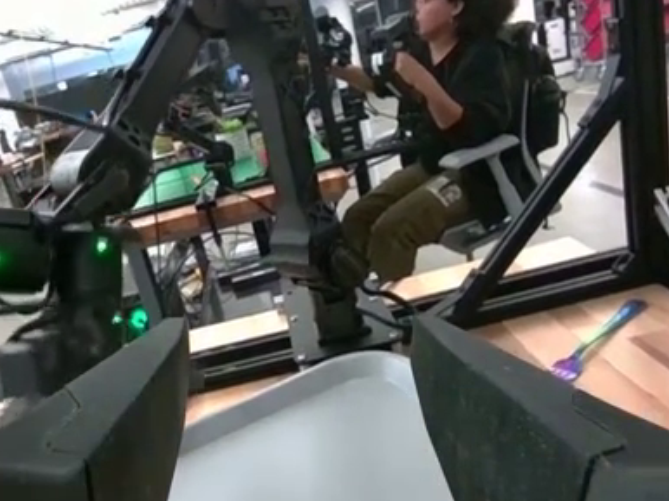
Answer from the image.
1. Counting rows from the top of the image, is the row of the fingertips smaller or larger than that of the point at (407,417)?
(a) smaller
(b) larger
(a) smaller
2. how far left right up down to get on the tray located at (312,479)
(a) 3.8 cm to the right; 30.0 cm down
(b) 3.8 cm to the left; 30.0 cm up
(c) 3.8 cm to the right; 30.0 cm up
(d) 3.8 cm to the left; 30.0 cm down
(a) 3.8 cm to the right; 30.0 cm down
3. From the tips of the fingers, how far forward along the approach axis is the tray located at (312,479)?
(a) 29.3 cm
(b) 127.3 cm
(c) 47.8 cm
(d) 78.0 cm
(a) 29.3 cm
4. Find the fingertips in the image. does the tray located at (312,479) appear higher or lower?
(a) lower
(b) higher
(a) lower
